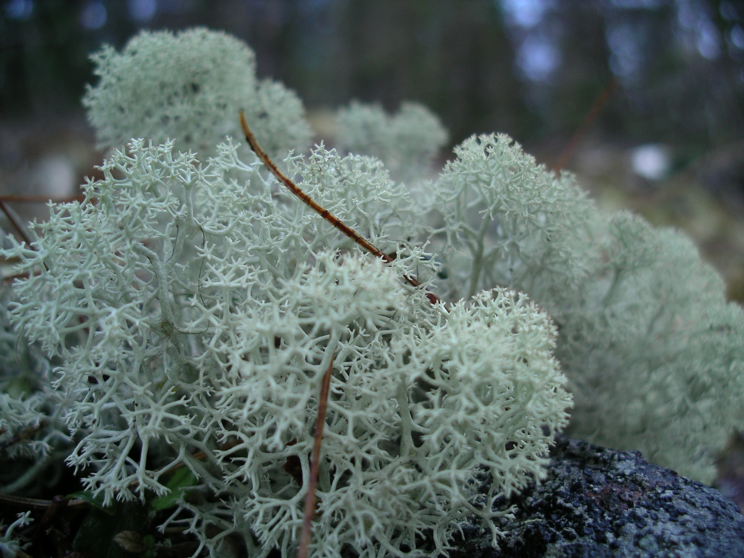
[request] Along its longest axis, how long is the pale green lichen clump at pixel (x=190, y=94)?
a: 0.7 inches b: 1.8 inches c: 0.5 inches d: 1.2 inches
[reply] b: 1.8 inches
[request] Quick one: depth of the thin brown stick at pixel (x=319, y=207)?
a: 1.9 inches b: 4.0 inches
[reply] b: 4.0 inches
